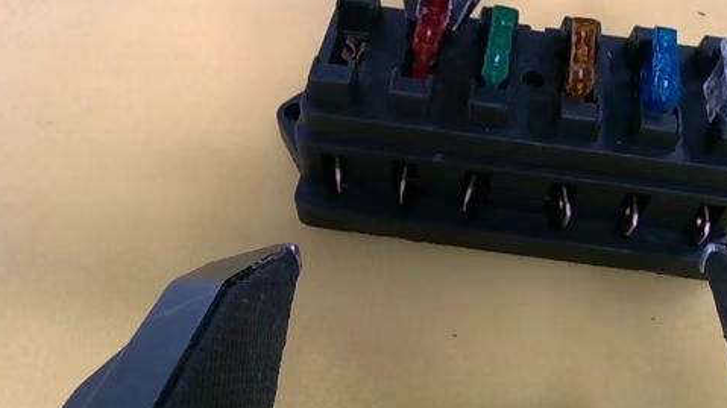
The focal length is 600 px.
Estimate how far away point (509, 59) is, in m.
0.120
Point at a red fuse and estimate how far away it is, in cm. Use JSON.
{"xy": [433, 14], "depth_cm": 11.7}
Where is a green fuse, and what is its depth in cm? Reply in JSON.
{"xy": [503, 17], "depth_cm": 12.2}
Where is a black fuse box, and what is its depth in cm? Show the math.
Position in the image: (442, 158)
Endpoints: (506, 251), (537, 30)
Apparent size = sqrt((537 - 506)^2 + (251 - 30)^2) = 223 px
Actual size: about 4.9 cm
Depth = focal length * actual size / apparent size = 600 * 4.9 / 223 = 13.2 cm
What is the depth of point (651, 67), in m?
0.119
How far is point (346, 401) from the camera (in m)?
0.114
